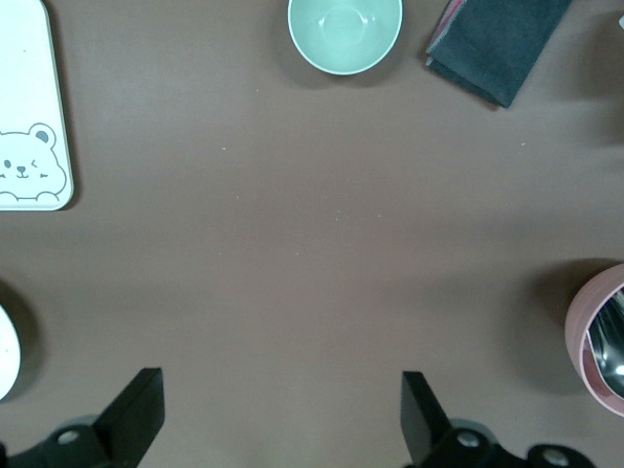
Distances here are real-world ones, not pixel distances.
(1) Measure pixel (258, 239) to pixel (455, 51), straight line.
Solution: 13 inches
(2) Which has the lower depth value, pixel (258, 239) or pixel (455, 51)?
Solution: pixel (455, 51)
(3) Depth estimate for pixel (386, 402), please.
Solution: 23 inches
